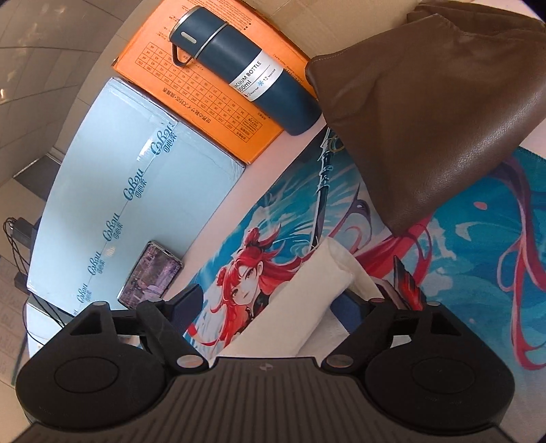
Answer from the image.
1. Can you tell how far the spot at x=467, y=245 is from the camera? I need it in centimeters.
That's 10.8 cm.
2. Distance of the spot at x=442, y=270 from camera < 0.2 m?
Yes
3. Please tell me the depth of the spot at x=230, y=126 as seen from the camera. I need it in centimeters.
Looks like 38.3 cm.
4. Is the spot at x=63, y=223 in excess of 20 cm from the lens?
Yes
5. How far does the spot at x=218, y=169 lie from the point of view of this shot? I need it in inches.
It's about 16.3 in away.
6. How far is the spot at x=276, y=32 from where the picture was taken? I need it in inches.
It's 11.5 in away.
